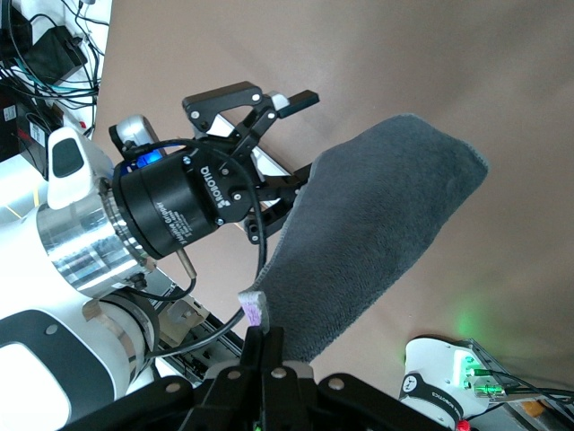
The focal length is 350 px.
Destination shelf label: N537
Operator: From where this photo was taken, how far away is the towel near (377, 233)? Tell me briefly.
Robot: The towel near (377, 233) sits about 20.3 cm away.
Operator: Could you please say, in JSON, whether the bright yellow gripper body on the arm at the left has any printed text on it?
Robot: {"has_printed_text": true, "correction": "The gripper body is black, not bright yellow."}
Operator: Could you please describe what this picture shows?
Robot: A robot arm with a gripper is holding a grey cloth over a plain tan surface, with part of another robot at the lower right and a tangle of cables at the upper left.
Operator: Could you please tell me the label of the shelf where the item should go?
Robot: The item should go to shelf N537.
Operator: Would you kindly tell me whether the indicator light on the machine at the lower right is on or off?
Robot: It is on.
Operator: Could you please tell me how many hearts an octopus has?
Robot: Three hearts
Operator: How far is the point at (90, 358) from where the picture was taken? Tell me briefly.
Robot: Looks like 25.9 cm.
